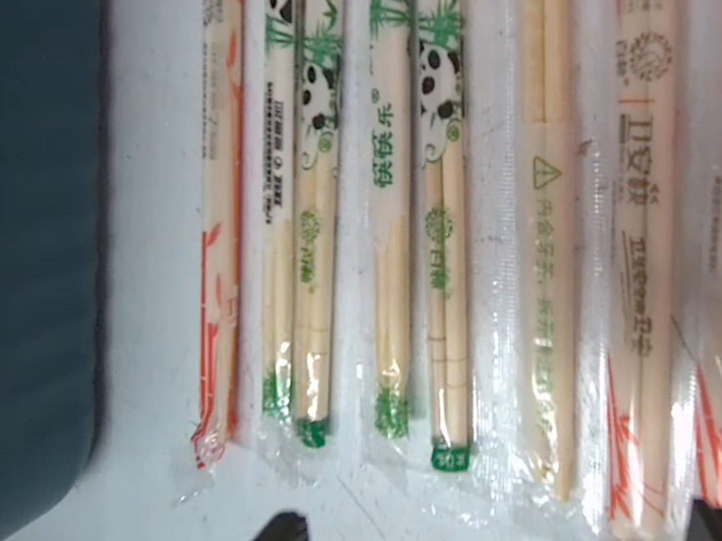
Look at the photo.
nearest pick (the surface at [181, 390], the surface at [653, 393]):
The surface at [653, 393].
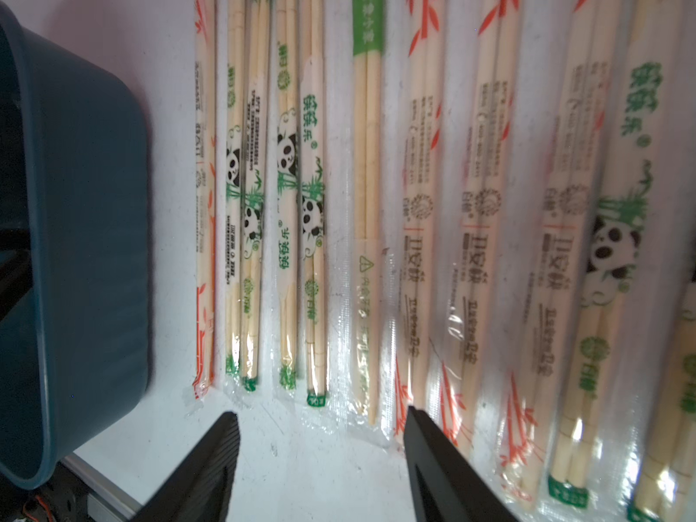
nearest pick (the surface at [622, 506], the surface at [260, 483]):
The surface at [622, 506].
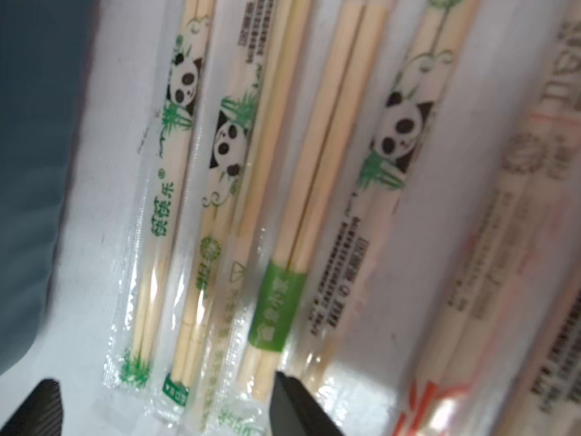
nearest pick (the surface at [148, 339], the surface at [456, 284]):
The surface at [456, 284].
